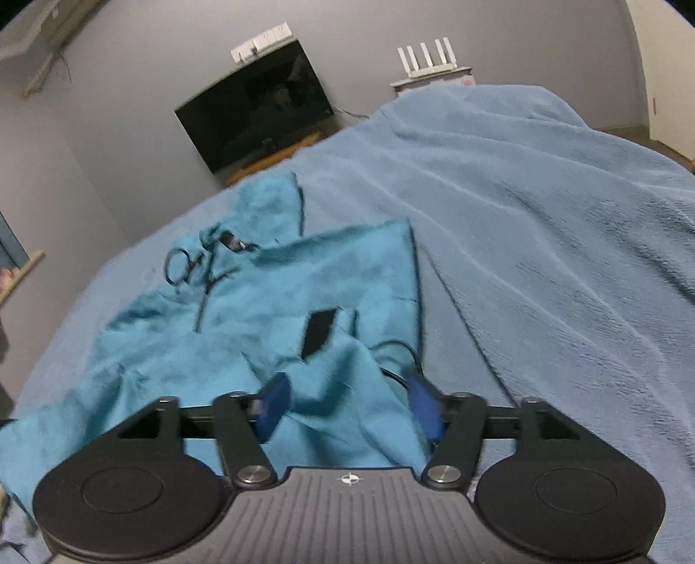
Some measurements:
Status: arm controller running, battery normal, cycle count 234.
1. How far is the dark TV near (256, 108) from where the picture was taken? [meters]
~1.45 m.
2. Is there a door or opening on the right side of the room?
Yes, at the upper right.
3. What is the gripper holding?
The gripper isn't holding anything between its fingers.
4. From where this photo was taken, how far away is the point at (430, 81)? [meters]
~1.38 m.
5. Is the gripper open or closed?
The gripper is open.
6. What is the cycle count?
The cycle count is 234.
